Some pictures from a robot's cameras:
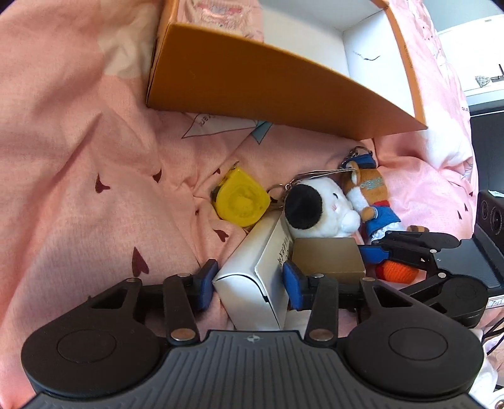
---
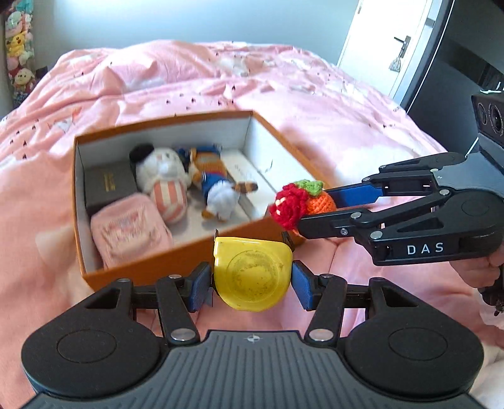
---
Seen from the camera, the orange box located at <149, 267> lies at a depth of 7 inches.
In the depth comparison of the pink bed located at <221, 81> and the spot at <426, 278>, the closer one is the spot at <426, 278>.
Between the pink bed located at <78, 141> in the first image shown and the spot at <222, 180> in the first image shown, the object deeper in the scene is the spot at <222, 180> in the first image shown.
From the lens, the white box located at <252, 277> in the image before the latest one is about 5 inches away.
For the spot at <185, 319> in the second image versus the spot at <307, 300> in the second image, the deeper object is the spot at <307, 300> in the second image.
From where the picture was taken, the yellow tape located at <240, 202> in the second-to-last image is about 9 inches away.
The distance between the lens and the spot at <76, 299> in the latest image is 7 inches.
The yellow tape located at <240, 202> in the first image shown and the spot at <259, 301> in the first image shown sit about 5 inches from each other.
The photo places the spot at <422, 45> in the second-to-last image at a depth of 11 inches.
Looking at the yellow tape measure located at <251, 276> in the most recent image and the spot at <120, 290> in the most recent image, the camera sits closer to the spot at <120, 290> in the most recent image.
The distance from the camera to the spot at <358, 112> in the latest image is 23 inches.
